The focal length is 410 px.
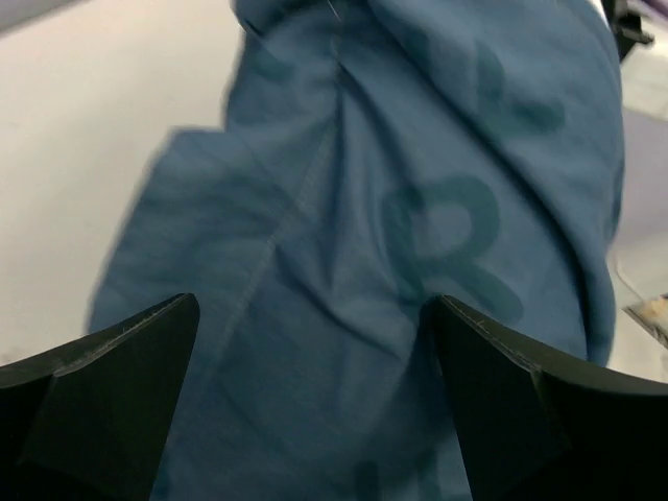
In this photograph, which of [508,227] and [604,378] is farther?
[508,227]

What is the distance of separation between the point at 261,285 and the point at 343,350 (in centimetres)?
3.7

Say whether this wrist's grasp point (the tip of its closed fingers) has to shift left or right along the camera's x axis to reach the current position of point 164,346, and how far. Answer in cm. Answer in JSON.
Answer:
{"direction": "left", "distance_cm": 4.4}

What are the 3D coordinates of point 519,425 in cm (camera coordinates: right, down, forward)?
(4.0, 3.5, 8.5)

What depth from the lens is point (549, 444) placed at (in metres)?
0.07

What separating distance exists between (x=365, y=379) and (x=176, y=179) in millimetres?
97

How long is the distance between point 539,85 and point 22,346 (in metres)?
0.43

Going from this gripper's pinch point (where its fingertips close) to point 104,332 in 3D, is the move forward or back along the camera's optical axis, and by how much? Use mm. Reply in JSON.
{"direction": "back", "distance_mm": 45}

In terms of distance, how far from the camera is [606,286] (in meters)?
0.15

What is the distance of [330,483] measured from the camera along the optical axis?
14.6 cm

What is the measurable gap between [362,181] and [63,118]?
0.46 m

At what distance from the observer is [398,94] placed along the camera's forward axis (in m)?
0.15

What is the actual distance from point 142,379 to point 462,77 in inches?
5.46

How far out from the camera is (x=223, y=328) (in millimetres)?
148

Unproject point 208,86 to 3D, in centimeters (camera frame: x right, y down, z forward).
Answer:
(-17.4, -24.4, 57.9)

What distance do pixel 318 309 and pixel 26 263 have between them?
372 millimetres

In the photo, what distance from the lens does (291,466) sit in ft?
0.48

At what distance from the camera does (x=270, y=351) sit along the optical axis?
5.80 inches

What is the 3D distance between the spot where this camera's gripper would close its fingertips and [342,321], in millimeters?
13

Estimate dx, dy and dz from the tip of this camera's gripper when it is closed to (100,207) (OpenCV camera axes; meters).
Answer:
(-0.244, -0.071, 0.290)

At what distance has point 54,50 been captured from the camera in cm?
48.7

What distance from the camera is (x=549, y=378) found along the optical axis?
2.94 inches

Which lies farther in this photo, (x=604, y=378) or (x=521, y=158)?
(x=521, y=158)

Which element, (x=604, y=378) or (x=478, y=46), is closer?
(x=604, y=378)

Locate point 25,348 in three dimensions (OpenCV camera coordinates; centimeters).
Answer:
(-27.0, 8.1, 35.8)
